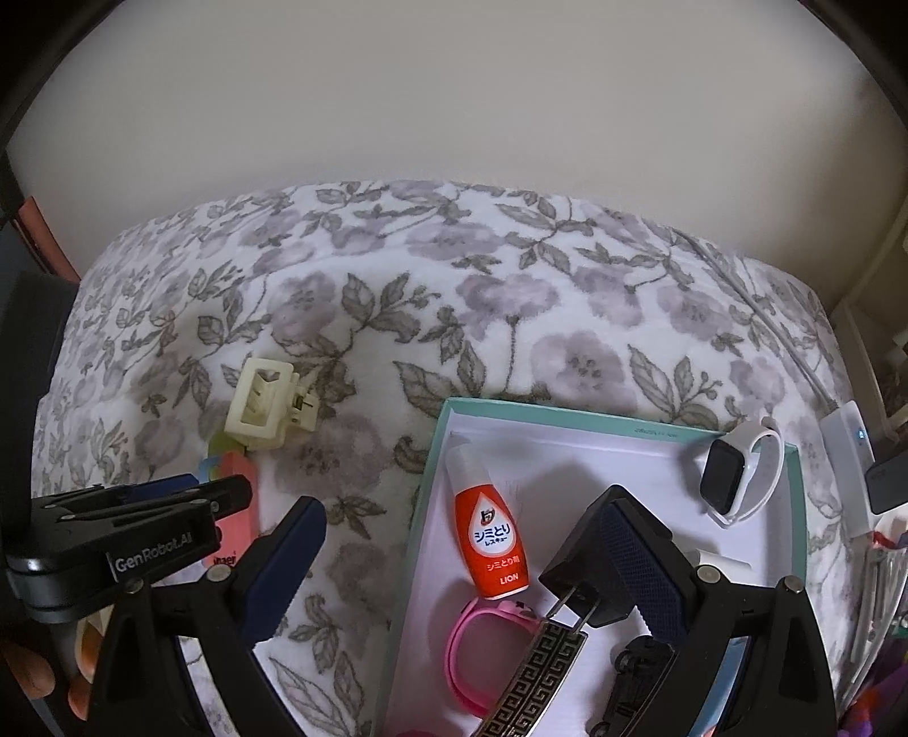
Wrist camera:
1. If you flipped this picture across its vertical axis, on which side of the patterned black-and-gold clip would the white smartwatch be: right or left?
left
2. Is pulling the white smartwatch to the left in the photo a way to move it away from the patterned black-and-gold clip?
no
